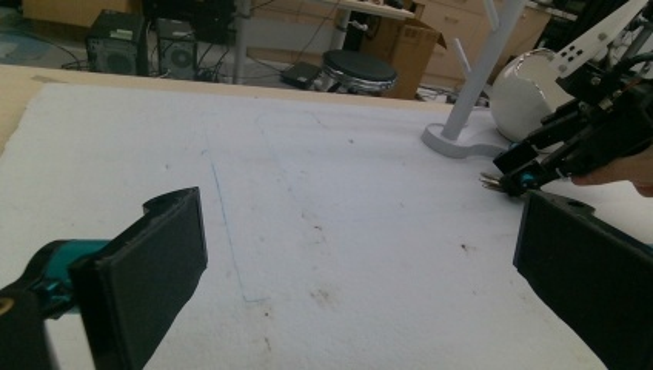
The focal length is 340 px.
farther of the spot at pixel <139, 253> and the spot at pixel <476, 170>:
The spot at pixel <476, 170>.
the spot at pixel <139, 104> vs the spot at pixel <505, 330> farther:
The spot at pixel <139, 104>.
the spot at pixel <171, 252>/the spot at pixel <276, 278> farther from lens:
The spot at pixel <276, 278>.
straight-line distance the spot at pixel <139, 104> to the spot at pixel <505, 330>:
35 cm.
the spot at pixel <482, 302> depth value:
22 cm.
the spot at pixel <171, 252> to the spot at pixel <476, 170> dist:
37 cm.
